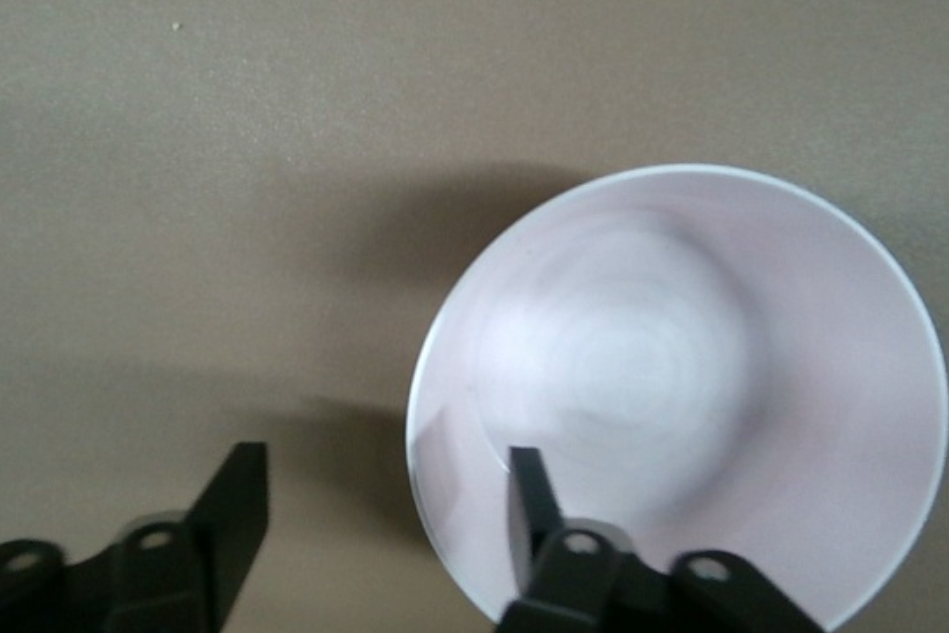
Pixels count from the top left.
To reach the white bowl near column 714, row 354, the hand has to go right.
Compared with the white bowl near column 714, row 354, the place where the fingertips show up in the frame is lower.
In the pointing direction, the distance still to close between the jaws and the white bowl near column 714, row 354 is 26 millimetres.
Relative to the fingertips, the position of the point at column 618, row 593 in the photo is lower.
